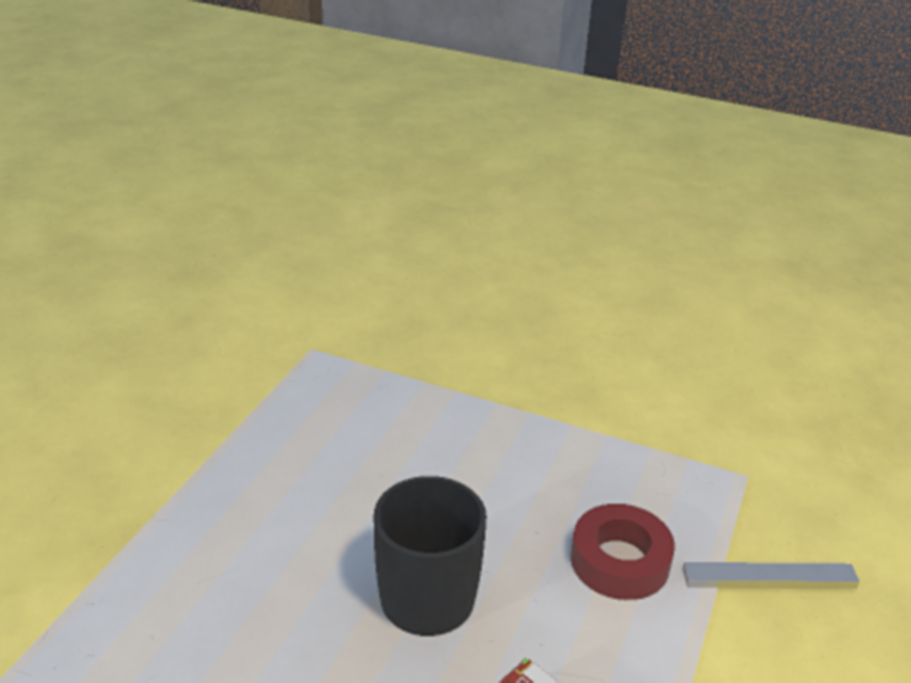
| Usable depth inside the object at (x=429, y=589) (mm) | 62 mm |
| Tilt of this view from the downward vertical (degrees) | 55° |
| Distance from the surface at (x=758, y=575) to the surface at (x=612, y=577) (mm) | 89 mm |
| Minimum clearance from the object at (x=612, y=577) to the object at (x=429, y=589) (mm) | 59 mm |
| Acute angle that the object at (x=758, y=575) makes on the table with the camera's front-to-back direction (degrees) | 87° |
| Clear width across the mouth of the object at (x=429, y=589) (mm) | 54 mm |
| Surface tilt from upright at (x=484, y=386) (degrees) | 89° |
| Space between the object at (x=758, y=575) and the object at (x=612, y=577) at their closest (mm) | 7 mm |
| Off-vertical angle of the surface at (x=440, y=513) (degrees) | 1° |
